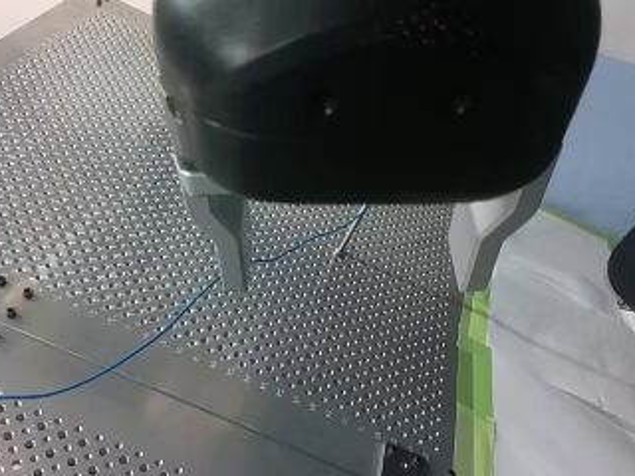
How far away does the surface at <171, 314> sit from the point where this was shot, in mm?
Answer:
679
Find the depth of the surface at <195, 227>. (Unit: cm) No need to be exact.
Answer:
79
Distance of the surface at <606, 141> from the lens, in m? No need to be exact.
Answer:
1.36
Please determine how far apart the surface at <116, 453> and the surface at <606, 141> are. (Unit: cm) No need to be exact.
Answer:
123
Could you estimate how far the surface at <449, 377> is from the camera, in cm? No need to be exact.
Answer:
77
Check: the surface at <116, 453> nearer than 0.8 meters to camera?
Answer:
yes
